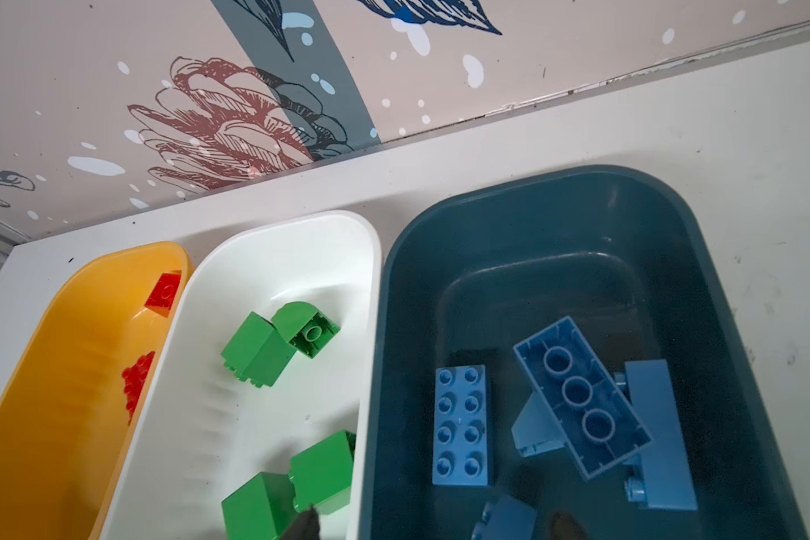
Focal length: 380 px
If a hook dragged the white container at [218, 431] horizontally until it lined up with the picture's centre, would it move left or right?
right

Suppose a toy car drives from the yellow-orange tub at [26, 508] straight to the photo's left side. Does it have to cross the middle of the photo?
no

